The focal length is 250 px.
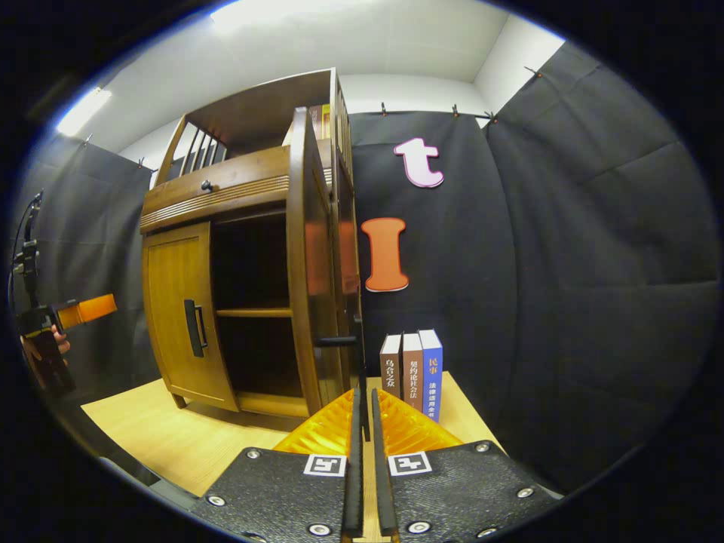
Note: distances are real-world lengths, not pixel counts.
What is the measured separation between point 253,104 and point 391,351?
101.9 cm

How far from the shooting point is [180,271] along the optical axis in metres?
0.481

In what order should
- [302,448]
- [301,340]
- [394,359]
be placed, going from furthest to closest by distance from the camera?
[394,359]
[301,340]
[302,448]

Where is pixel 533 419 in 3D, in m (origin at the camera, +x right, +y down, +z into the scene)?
(0.794, 0.756, 0.682)

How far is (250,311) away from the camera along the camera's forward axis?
19.11 inches

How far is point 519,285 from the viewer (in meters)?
0.897

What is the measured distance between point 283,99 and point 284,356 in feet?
3.742

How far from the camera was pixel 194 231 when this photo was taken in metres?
0.478

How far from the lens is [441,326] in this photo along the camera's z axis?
940 mm

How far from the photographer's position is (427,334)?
585 mm

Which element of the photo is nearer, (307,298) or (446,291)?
(307,298)

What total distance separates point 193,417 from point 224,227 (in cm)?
67.8

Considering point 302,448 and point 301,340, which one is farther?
point 301,340

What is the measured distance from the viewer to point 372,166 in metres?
0.977

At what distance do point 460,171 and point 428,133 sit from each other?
0.921ft

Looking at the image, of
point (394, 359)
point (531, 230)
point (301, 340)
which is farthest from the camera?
point (531, 230)

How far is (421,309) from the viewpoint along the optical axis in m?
0.952

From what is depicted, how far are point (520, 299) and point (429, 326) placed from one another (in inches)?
17.11

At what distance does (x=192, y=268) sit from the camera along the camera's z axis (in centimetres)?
47.9

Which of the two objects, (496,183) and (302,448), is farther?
(496,183)

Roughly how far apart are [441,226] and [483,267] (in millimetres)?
263

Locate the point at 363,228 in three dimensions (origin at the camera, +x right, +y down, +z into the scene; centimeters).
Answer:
(0.8, -20.1, 97.2)

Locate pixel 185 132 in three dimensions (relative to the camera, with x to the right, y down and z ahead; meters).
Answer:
(-1.342, -1.232, 1.165)
